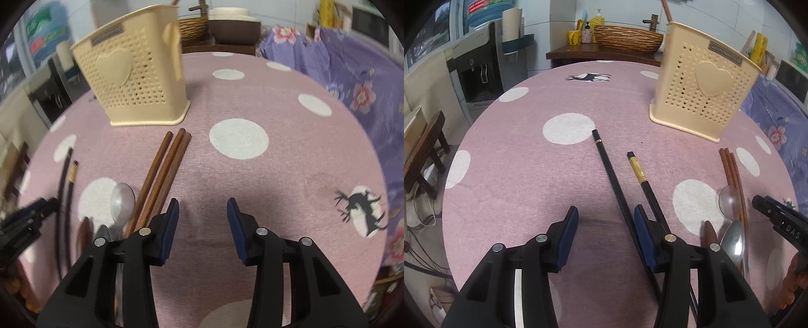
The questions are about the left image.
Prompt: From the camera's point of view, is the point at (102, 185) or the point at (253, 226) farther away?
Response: point at (102, 185)

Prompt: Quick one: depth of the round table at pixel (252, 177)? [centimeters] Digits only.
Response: 14.7

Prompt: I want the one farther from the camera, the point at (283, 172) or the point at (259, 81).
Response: point at (259, 81)

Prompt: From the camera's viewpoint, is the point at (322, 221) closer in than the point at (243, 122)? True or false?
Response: True.

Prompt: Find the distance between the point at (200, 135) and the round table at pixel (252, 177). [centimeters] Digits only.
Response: 8.1

